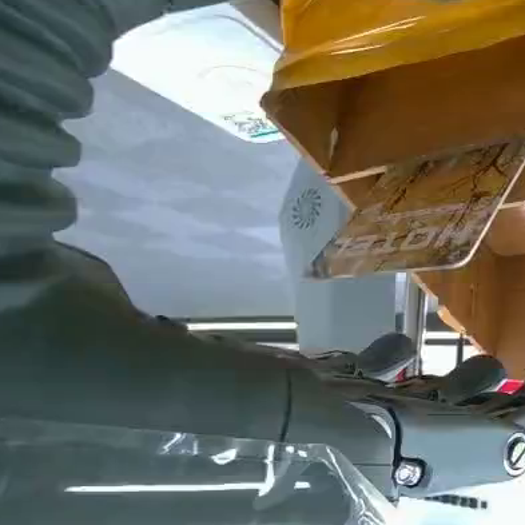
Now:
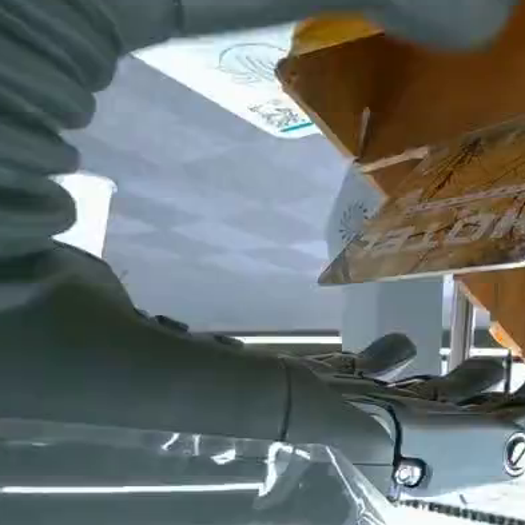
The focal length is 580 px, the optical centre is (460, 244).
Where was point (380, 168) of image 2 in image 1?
[346, 181]
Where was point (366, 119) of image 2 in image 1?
[334, 140]
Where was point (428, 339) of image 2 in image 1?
[382, 324]
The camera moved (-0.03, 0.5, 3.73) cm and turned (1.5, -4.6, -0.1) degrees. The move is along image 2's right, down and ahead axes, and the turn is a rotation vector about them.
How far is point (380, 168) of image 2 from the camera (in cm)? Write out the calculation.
In image 1: (346, 181)
Lens distortion: small
With the camera's turn undone = (346, 181) rotated by (-1.5, 4.6, 0.1) degrees = (394, 197)
Shift in y = 197 − 168 = 29 px
Pixels from centre = 197 − 244 = -47 px
Depth = (focal length × move down − pixels from centre × move ahead) / shift = (580 × 0.5 − (-47) × 3.73) / 29 = (290 − (-175.31)) / 29 = 465.31 / 29 = 16.0 cm
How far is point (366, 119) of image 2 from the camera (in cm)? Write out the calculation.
In image 1: (334, 140)
Lens distortion: small
With the camera's turn undone = (334, 140) rotated by (-1.5, 4.6, 0.1) degrees = (383, 157)
Shift in y = 157 − 119 = 38 px
Pixels from centre = 157 − 244 = -87 px
Depth = (focal length × move down − pixels from centre × move ahead) / shift = (580 × 0.5 − (-87) × 3.73) / 38 = (290 − (-324.51)) / 38 = 614.51 / 38 = 16.2 cm
